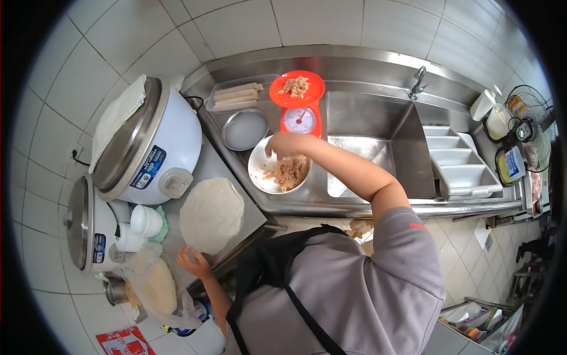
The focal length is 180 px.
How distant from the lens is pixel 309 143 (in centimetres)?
36.7

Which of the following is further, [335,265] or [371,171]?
[371,171]

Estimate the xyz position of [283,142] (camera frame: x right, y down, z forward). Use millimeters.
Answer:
(-6, -83, 380)

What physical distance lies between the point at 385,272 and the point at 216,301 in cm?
48.6

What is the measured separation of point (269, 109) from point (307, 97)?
269 mm

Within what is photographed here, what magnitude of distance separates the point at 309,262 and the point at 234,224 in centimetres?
31.5

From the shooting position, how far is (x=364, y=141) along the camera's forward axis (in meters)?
0.956

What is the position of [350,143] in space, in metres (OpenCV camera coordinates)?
(0.357, -0.216, 0.962)

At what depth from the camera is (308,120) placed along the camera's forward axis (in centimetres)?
57.5

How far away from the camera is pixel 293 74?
514mm

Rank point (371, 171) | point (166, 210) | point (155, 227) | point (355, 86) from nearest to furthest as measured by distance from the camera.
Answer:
point (371, 171)
point (155, 227)
point (166, 210)
point (355, 86)

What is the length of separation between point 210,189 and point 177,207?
0.163 m

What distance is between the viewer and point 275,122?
0.733 m

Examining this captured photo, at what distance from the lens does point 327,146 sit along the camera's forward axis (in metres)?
0.363

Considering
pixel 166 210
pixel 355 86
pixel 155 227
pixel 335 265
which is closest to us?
pixel 335 265

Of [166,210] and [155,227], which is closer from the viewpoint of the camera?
[155,227]

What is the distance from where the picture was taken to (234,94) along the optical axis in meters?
0.689

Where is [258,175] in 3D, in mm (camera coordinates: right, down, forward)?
(-88, -21, 570)

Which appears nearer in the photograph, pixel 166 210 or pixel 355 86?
pixel 166 210

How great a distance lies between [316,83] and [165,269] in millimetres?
788

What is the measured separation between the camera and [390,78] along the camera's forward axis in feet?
1.989

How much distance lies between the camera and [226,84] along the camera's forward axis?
2.329ft

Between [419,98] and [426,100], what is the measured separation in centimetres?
4.8
